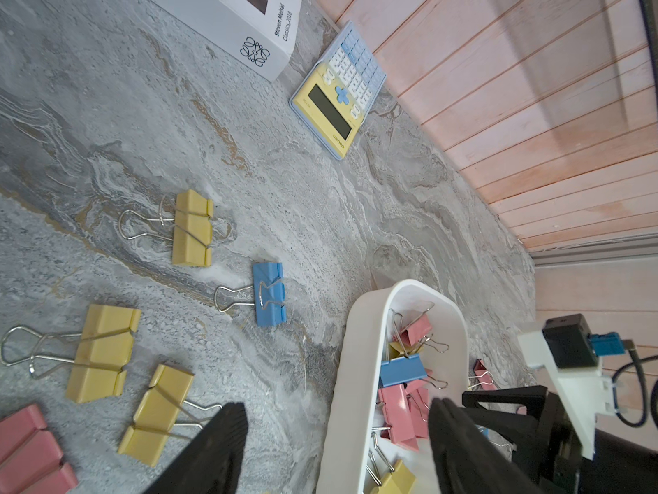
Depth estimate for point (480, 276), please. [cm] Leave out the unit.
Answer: 51.2
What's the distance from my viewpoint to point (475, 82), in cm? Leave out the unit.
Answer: 40.5
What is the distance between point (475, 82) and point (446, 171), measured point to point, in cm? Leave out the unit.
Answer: 12.9
